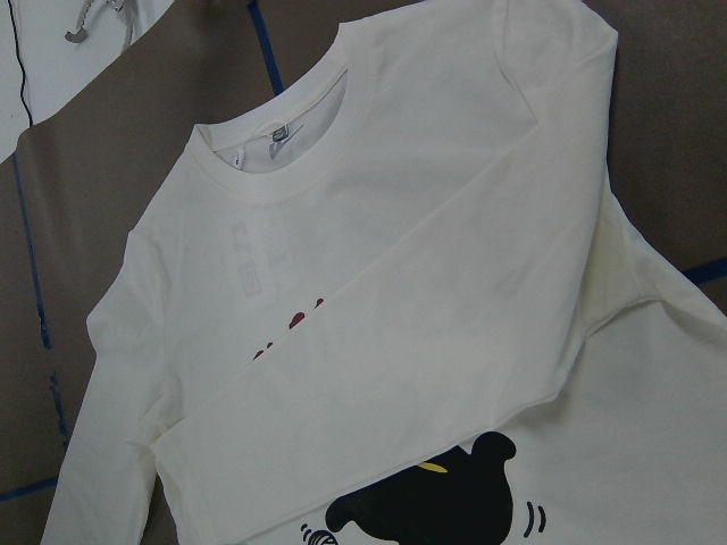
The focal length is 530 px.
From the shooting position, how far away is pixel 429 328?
1.203 ft

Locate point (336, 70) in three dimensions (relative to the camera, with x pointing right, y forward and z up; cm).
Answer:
(-2.2, 41.8, 15.9)

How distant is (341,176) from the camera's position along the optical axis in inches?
16.26

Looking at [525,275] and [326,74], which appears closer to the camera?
[525,275]

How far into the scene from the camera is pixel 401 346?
0.377 meters

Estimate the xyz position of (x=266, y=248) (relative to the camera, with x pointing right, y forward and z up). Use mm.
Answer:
(-84, 447, 19)

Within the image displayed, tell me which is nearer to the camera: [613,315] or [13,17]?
[613,315]

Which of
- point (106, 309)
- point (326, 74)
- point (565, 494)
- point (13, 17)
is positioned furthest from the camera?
point (13, 17)

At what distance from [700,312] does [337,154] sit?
0.267 metres

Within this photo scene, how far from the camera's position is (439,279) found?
366 mm

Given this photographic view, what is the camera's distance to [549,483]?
32.6 centimetres

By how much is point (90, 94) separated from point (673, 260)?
58.4 cm

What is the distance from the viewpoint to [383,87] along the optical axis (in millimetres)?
397

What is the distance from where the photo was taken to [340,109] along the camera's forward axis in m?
0.415

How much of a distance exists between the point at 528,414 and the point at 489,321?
0.063 meters

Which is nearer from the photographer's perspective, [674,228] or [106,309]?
[674,228]

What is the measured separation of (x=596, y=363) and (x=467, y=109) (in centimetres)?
18.7

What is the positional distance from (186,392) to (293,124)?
26.2 cm

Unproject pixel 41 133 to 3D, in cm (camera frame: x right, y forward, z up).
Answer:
(-38.4, 62.2, 16.3)

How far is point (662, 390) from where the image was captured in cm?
29.8

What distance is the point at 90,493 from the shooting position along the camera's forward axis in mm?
551

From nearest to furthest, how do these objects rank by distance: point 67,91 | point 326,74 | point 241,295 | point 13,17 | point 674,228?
1. point 674,228
2. point 326,74
3. point 241,295
4. point 67,91
5. point 13,17

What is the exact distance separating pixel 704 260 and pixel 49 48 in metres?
0.907
